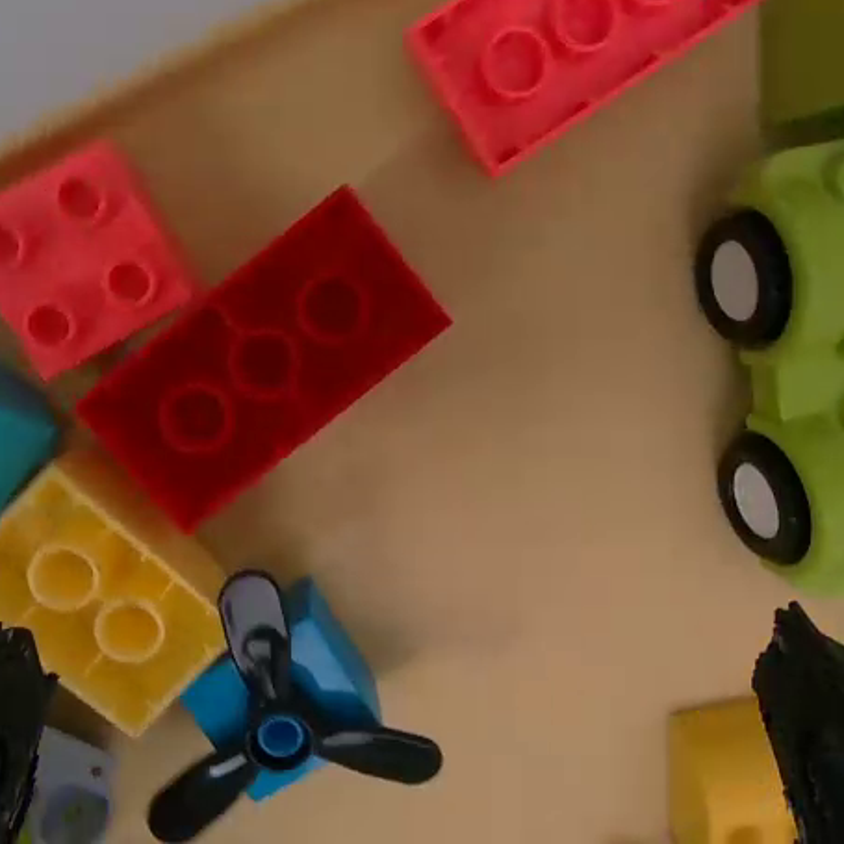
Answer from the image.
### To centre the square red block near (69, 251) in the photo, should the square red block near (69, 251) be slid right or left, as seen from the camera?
right

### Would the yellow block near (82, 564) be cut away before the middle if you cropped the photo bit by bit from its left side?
yes

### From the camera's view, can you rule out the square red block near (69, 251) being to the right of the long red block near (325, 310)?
yes

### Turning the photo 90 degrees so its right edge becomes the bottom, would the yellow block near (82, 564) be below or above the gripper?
above

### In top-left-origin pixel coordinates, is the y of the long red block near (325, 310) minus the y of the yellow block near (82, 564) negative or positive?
negative

